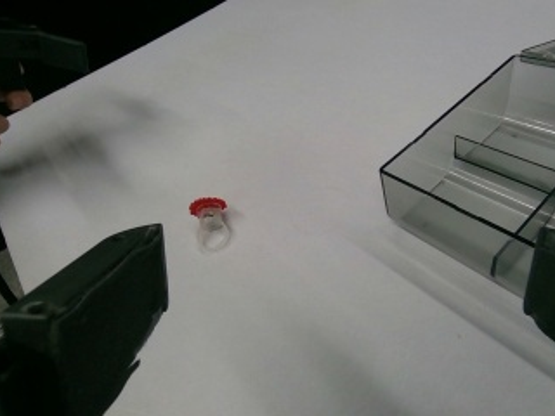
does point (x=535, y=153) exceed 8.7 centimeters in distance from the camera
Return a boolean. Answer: True
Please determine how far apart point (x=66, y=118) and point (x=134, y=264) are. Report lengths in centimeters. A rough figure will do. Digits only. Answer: 47
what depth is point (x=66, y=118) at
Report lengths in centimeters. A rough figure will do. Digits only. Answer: 46
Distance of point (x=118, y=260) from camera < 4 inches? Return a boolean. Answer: True
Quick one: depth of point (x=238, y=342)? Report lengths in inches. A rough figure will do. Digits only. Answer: 7
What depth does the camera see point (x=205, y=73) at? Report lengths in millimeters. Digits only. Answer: 431
